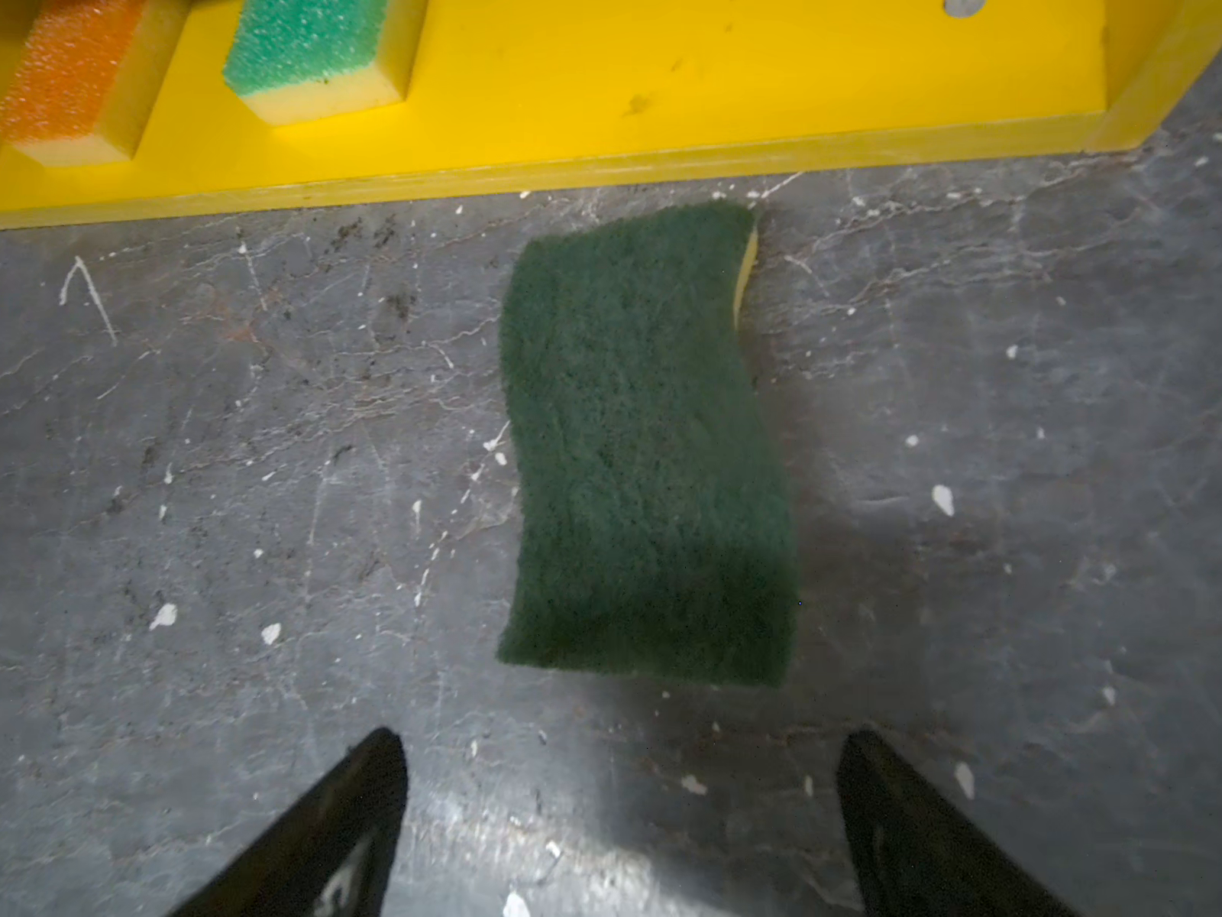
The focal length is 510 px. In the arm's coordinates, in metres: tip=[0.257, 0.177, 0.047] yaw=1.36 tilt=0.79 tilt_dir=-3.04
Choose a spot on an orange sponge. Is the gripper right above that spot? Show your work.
Orange sponge: pixel (98, 46)
Where the gripper would land: (664, 713)
Gap right in the image ≈ -0.244 m
Gap up in the image ≈ 0.258 m
Image right, in the arm's axes = (cos(yaw), sin(yaw)) = (cos(1.36), sin(1.36)) = (0.209, 0.978)
Image up, in the arm's axes = (-sin(yaw), cos(yaw)) = (-0.978, 0.209)
Move = gap right * image right + gap up * image up = -0.244 * (0.209, 0.978) + 0.258 * (-0.978, 0.209) = (-0.303, -0.185) m
Target = tip + move = (0.257, 0.177) + (-0.303, -0.185) = (-0.046, -0.008) m
Distance to move = sqrt((-0.303)^2 + (-0.185)^2) = 0.355 m
Lined up (within 0.02 m)? 0.355 >= 0.02, so no
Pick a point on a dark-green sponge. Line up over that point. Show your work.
Dark-green sponge: pixel (658, 568)
Where the gripper would land: (664, 713)
Gap right in the image ≈ 0.004 m
Gap up in the image ≈ 0.033 m
Image right, in the arm's axes = (cos(yaw), sin(yaw)) = (cos(1.36), sin(1.36)) = (0.209, 0.978)
Image up, in the arm's axes = (-sin(yaw), cos(yaw)) = (-0.978, 0.209)
Move = gap right * image right + gap up * image up = 0.004 * (0.209, 0.978) + 0.033 * (-0.978, 0.209) = (-0.031, 0.011) m
Target = tip + move = (0.257, 0.177) + (-0.031, 0.011) = (0.226, 0.188) m
Distance to move = sqrt((-0.031)^2 + 0.011^2) = 0.033 m
Lined up already (within 0.02 m)? 0.033 >= 0.02, so no
